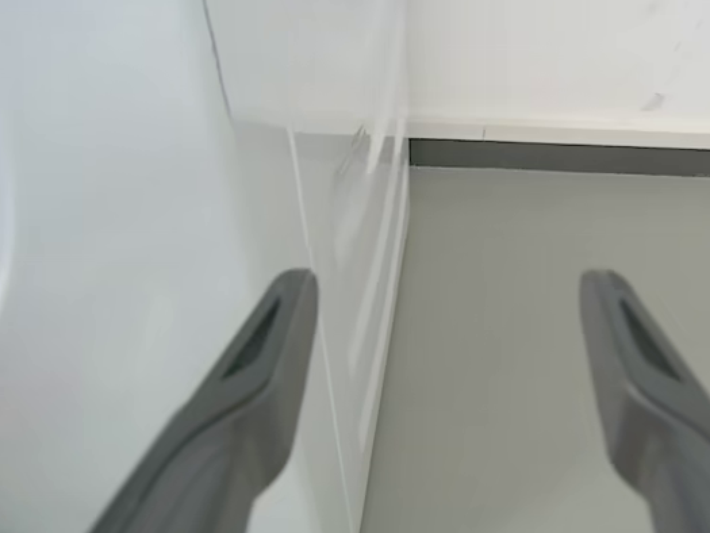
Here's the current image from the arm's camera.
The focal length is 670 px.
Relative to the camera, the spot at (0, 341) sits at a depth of 0.29 m.
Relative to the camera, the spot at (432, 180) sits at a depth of 0.90 m.
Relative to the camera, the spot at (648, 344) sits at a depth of 0.09 m.
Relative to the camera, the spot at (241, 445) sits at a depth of 0.08 m.
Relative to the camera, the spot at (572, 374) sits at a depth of 0.64 m.
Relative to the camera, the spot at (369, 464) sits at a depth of 0.57 m.
